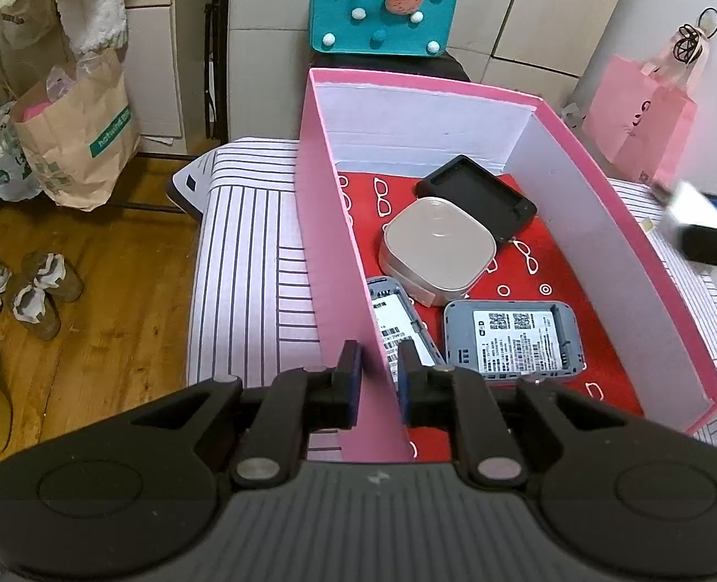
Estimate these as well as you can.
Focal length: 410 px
How far does the surface at [284, 451] sit from the surface at [704, 135], in mm? Answer: It comes to 1060 millimetres.
The surface at [237, 74] vs the surface at [281, 389]: is the first one farther from the camera? Answer: yes
Quick sanity check: the surface at [181, 337] more than 1800 millimetres out from the camera? Answer: no
the depth at the surface at [704, 135], in mm? Answer: Approximately 644 millimetres.
Identify the one closer to the camera: the surface at [284, 451] or the surface at [207, 62]. Answer: The surface at [284, 451] is closer to the camera.
is the camera less than 300 millimetres away from the surface at [641, 191] Answer: no
